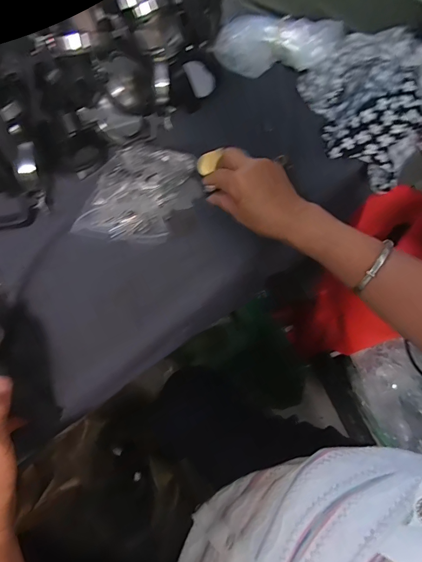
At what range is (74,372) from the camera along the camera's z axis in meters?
0.355

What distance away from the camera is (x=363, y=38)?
0.518 m

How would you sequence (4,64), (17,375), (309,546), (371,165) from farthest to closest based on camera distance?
1. (371,165)
2. (4,64)
3. (17,375)
4. (309,546)

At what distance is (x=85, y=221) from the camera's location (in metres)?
0.437

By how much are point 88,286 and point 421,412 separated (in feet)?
2.129

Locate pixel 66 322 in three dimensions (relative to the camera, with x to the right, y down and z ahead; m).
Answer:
(-0.149, 0.043, 0.378)

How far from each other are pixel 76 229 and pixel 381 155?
0.415 m

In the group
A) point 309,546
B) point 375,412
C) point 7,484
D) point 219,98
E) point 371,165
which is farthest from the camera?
point 375,412

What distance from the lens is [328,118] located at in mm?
539

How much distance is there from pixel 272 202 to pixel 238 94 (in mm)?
278

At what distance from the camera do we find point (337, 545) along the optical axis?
211 mm

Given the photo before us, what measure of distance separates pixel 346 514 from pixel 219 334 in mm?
466

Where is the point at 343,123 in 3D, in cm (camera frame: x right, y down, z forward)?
(17.8, -21.2, 49.2)

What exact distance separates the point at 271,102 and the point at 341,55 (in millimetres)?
116

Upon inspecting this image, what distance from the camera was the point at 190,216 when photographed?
17.46 inches

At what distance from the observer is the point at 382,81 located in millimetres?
456

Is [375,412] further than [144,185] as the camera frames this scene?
Yes

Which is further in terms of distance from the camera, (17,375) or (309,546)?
(17,375)

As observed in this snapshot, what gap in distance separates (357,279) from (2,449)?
342mm

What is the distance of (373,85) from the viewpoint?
1.533ft

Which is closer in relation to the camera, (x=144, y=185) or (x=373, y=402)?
(x=144, y=185)

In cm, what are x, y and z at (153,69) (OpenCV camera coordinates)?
(-7.2, -26.5, 45.9)

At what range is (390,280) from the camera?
359 mm
